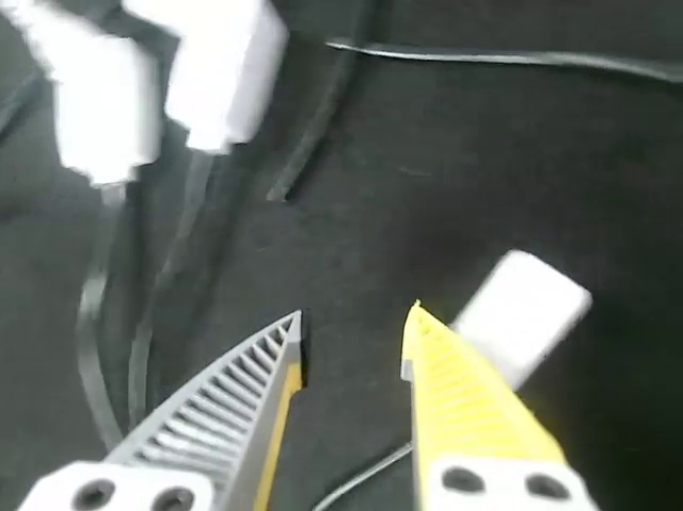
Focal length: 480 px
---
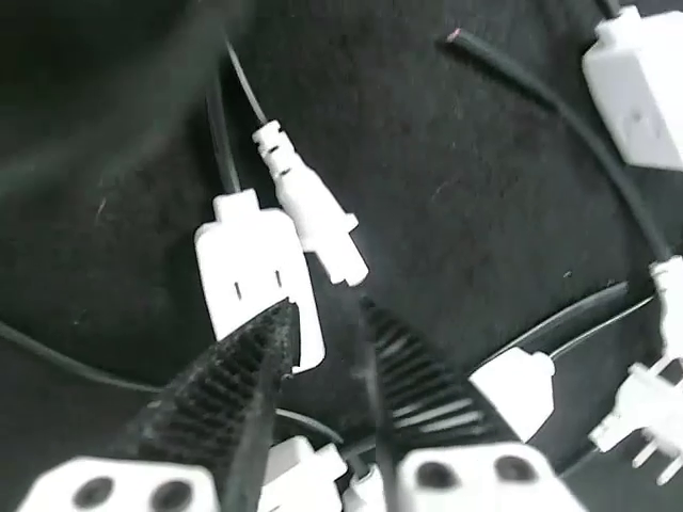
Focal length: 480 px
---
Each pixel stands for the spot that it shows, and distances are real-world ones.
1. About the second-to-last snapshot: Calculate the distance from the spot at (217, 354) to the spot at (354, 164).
approximately 3.3 inches
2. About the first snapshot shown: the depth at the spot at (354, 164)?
approximately 6.7 inches
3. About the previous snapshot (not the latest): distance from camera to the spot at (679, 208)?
approximately 5.6 inches
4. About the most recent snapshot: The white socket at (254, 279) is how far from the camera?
approximately 5.7 inches
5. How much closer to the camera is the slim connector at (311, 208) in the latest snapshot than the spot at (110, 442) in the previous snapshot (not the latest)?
1.6 inches
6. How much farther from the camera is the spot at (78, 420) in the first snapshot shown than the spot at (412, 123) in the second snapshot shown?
1.1 inches
